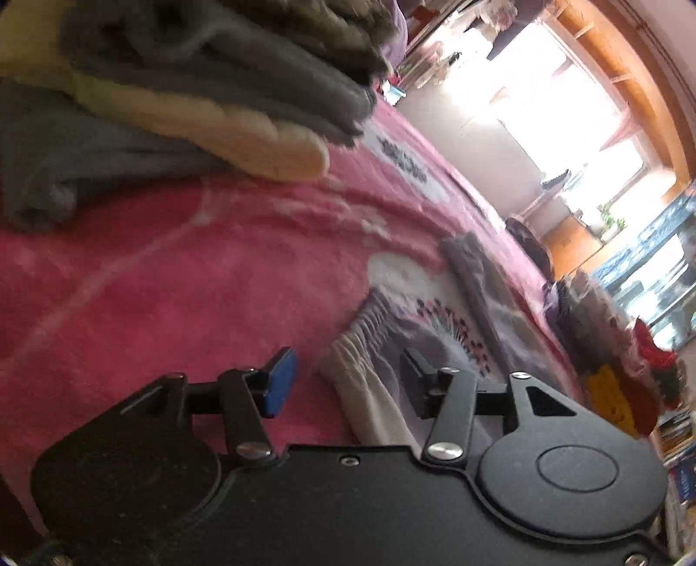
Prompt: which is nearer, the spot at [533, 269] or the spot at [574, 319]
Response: The spot at [574, 319]

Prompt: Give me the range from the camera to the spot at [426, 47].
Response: Approximately 251.5 cm

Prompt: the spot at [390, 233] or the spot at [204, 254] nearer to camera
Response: The spot at [204, 254]

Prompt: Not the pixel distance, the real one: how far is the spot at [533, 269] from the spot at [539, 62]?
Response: Approximately 296.8 cm

